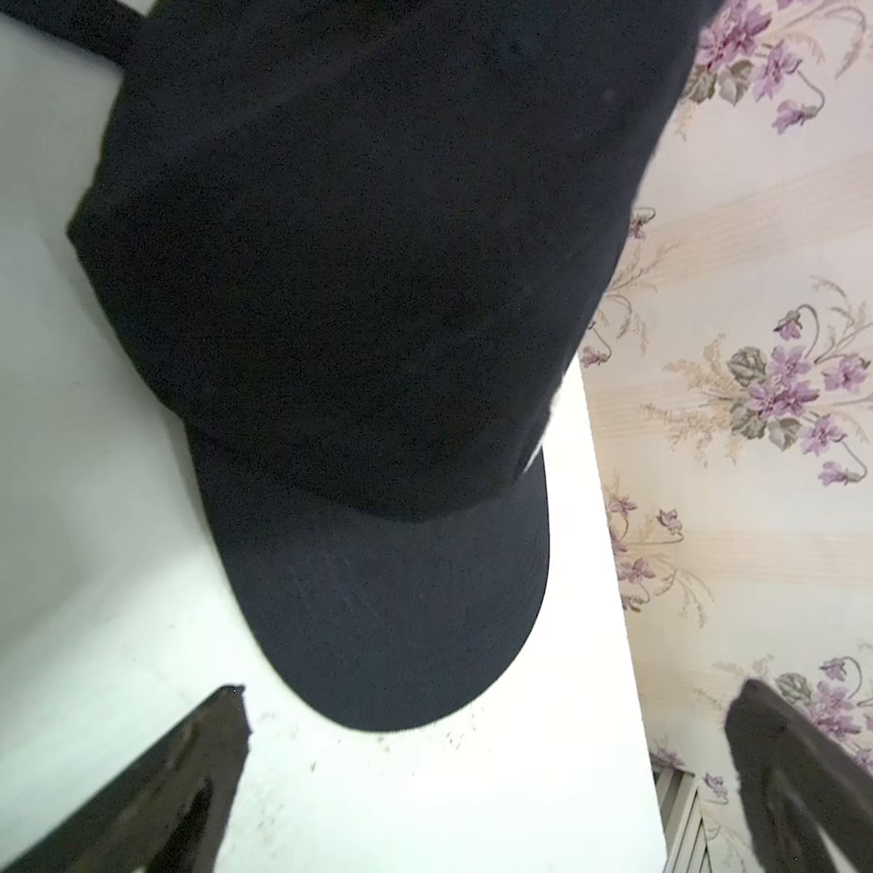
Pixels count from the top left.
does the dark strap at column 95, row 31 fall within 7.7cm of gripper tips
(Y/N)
N
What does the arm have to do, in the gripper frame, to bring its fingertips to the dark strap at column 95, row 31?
left 9.9cm, up 11.6cm and forward 8.9cm
